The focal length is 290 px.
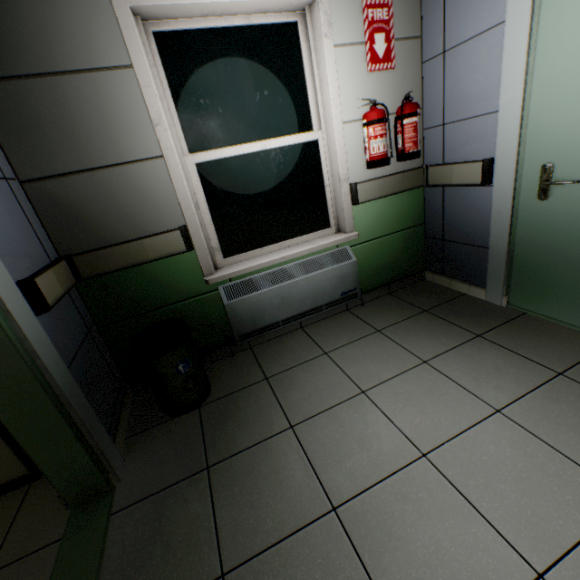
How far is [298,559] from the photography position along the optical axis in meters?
1.13

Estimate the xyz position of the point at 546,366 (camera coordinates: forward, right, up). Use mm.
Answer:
(1742, 1538, -460)

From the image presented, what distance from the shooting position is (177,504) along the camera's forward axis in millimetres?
1424

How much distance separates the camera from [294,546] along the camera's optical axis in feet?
3.85

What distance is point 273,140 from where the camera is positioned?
2.24 metres

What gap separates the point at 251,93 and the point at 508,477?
8.94 ft

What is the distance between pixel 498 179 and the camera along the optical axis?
210 centimetres

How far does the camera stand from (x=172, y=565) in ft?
3.93

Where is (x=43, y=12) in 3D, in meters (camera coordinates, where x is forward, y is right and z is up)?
(1.53, -1.30, 1.46)

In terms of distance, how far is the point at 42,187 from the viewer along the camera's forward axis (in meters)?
1.74

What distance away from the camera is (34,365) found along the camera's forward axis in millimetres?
1256

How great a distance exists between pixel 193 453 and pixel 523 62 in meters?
3.05

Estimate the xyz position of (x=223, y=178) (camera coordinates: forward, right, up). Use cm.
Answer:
(221, -51, 84)

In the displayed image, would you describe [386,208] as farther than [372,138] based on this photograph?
Yes

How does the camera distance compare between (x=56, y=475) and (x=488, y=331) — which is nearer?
(x=56, y=475)

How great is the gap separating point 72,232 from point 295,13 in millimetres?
2179

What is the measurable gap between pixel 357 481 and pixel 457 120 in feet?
8.52

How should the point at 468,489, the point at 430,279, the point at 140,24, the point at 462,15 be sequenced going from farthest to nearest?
the point at 430,279 > the point at 462,15 > the point at 140,24 > the point at 468,489

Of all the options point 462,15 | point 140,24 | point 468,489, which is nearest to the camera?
point 468,489

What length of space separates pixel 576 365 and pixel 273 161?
7.90 ft

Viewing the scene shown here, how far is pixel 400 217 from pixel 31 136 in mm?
2766

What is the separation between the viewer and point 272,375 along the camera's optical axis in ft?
7.11

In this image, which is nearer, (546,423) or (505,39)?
(546,423)
